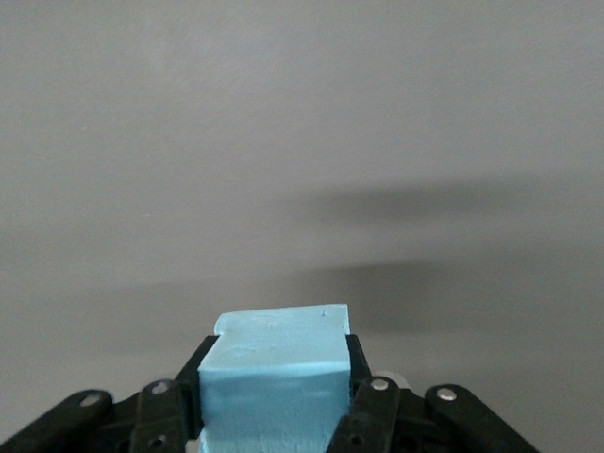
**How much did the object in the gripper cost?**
The photo can't tell its price.

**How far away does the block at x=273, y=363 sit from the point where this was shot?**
~5.2 inches

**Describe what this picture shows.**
A black robotic gripper holds a light blue block in front of a plain grey surface with soft shadows on it.

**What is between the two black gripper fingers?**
A light blue block is between the gripper's fingers.

